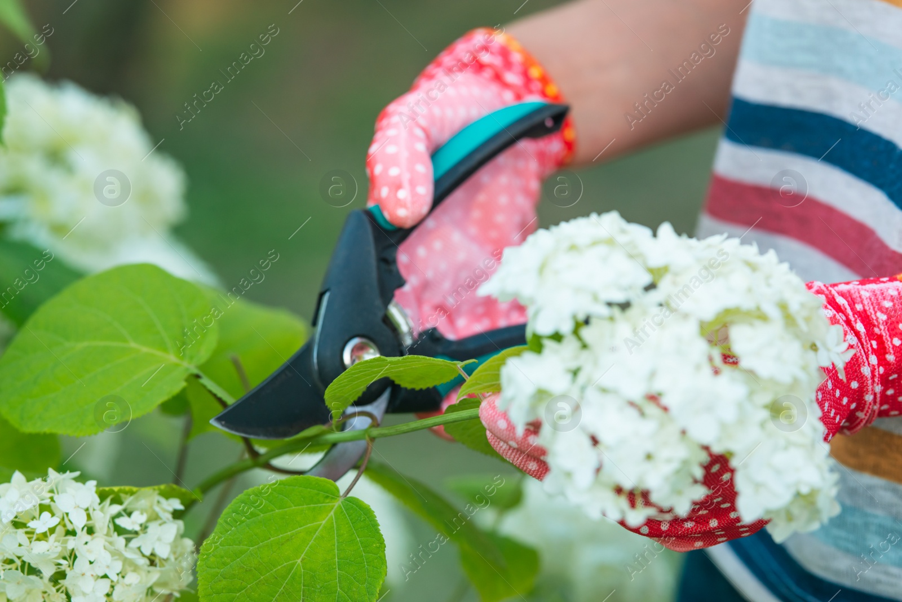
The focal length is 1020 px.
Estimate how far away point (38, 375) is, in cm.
40.1
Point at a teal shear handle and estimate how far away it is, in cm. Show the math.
Position in the image: (485, 146)
Opposite edges: (374, 216), (565, 105)
Size in pixels = sqrt((565 - 374)^2 + (216 - 105)^2) = 221 px
True size: about 10.2 cm
Depth = focal length * true size / size in pixels = 1020 * 10.2 / 221 = 47.1 cm
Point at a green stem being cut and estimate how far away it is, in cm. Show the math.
Position in the image: (333, 440)
Opposite edges: (195, 488), (476, 407)
Size in pixels = sqrt((476 - 195)^2 + (488 - 407)^2) = 292 px
True size: about 11.0 cm
Depth = focal length * true size / size in pixels = 1020 * 11.0 / 292 = 38.4 cm
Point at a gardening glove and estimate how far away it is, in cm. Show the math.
Position in the image: (478, 201)
Opposite edges: (435, 432), (482, 31)
Size in pixels = sqrt((482 - 435)^2 + (432 - 31)^2) = 404 px
True size: about 20.1 cm
Depth = focal length * true size / size in pixels = 1020 * 20.1 / 404 = 50.7 cm
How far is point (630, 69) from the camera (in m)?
0.581
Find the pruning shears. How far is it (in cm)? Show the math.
Position in the image: (375, 310)
Opposite edges: (286, 437), (527, 102)
Size in pixels = sqrt((527 - 286)^2 + (437 - 102)^2) = 413 px
True size: about 17.2 cm
Depth = focal length * true size / size in pixels = 1020 * 17.2 / 413 = 42.5 cm
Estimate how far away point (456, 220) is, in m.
0.523
